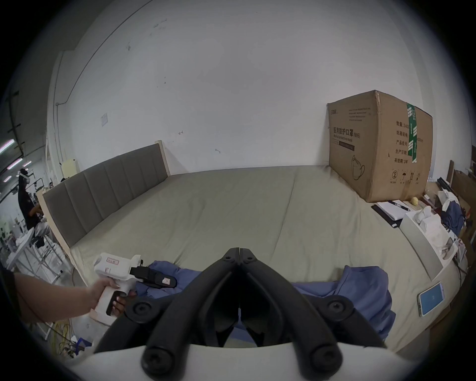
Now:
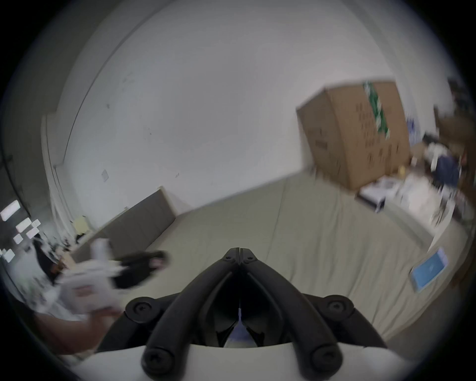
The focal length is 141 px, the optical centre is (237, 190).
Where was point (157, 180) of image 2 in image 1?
[156, 134]
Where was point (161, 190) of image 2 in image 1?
[158, 145]
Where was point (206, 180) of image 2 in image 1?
[211, 146]
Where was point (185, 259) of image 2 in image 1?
[168, 225]
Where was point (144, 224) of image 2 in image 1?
[130, 176]
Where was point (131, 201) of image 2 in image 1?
[124, 151]
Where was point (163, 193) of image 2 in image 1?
[160, 148]
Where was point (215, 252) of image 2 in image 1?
[206, 225]
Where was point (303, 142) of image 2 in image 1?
[324, 138]
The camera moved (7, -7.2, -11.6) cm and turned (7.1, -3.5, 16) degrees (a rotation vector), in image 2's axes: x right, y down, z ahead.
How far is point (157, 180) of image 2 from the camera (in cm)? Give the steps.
Match in image 1: (156, 134)
Lens distortion: too large to triangulate
Estimated depth ≈ 144.1 cm
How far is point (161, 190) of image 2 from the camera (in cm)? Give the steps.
Match in image 1: (158, 145)
Lens distortion: too large to triangulate
Estimated depth ≈ 140.6 cm
